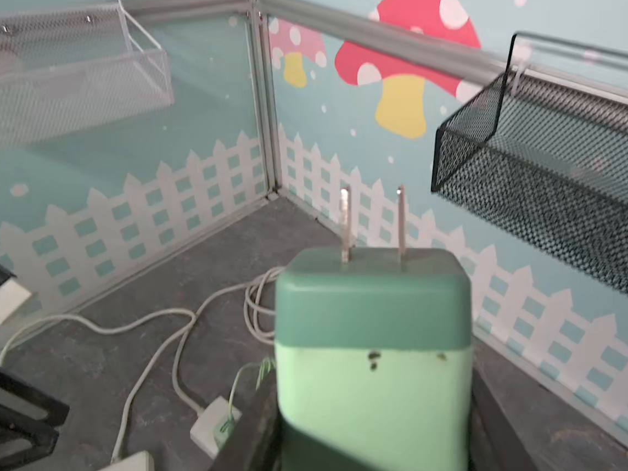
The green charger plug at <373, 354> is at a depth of 8 centimeters.
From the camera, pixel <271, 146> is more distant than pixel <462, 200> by 55 centimeters.
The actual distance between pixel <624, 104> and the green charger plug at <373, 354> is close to 42 centimeters.
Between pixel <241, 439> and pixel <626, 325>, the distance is 58 centimeters.
